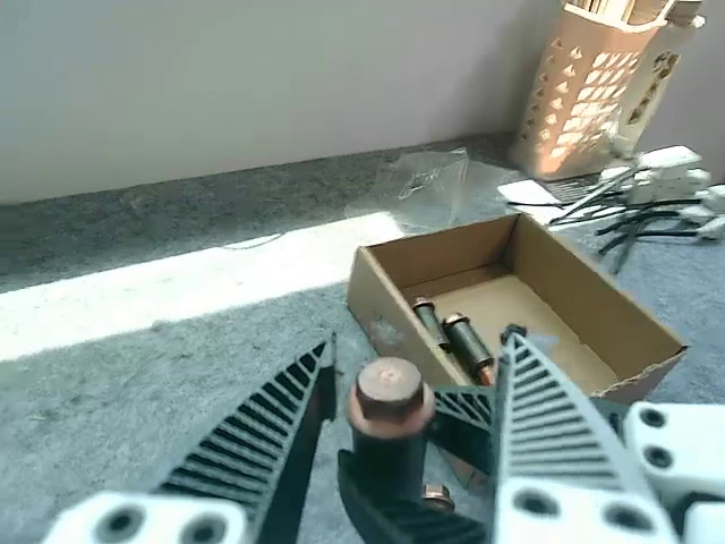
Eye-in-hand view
Is the perforated basket at pixel x=589, y=79 at less than 12 inches from the camera? Write 1 for yes and 0 for no.
Answer:
0
Is the black sleeve at pixel x=392, y=453 farther from the camera than point x=377, y=349, or is it the other way around?
Answer:
In terms of distance to the camera, between the black sleeve at pixel x=392, y=453 and point x=377, y=349 the larger belongs to point x=377, y=349.
Point x=280, y=483 or point x=562, y=287: which one is nearer the camera?
Answer:
Between point x=562, y=287 and point x=280, y=483, the nearer to the camera turns out to be point x=280, y=483.
